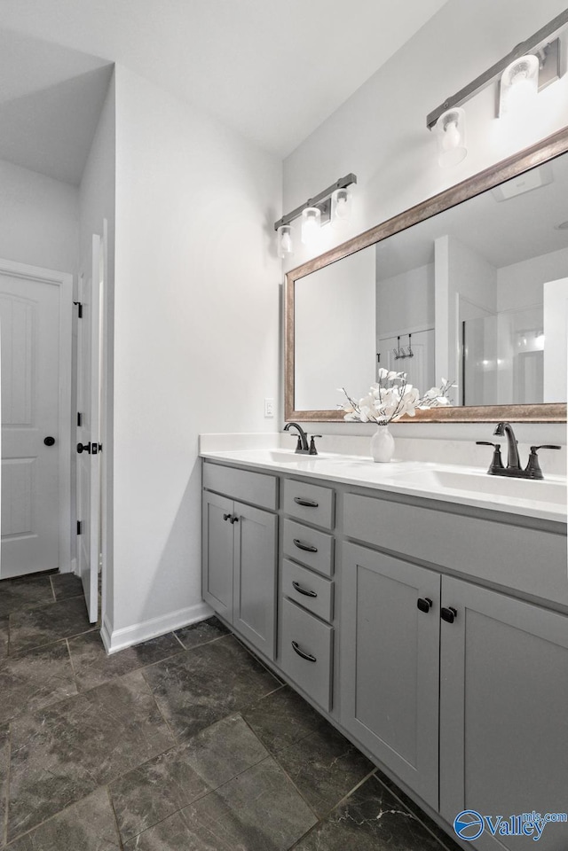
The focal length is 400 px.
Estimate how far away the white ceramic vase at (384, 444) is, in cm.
167.1
